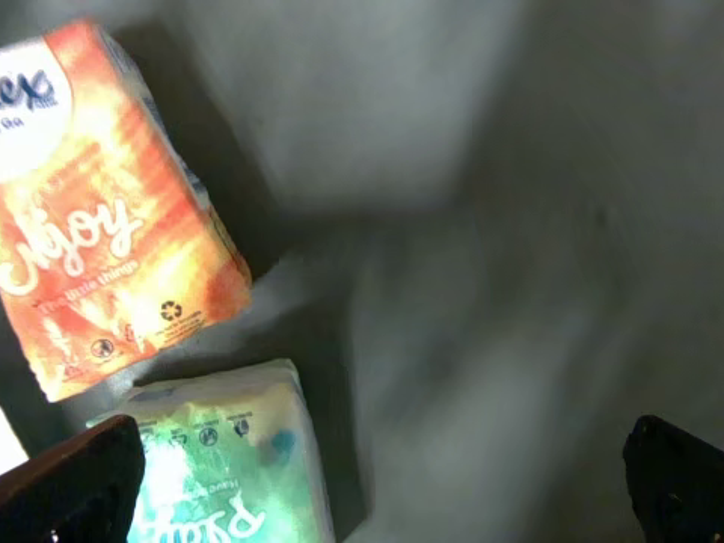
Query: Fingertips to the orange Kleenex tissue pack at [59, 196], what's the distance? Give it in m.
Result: Close to 0.086m.
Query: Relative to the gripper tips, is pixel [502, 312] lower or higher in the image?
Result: In the image, pixel [502, 312] appears higher than the gripper tips.
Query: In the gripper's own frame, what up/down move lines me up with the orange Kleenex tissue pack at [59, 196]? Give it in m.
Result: Move 0.041m up.
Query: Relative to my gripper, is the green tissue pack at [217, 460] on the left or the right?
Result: Easy: left.
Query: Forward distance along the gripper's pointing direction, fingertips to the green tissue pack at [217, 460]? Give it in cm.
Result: 2.0cm forward.
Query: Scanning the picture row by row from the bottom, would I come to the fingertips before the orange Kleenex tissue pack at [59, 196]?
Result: Yes.
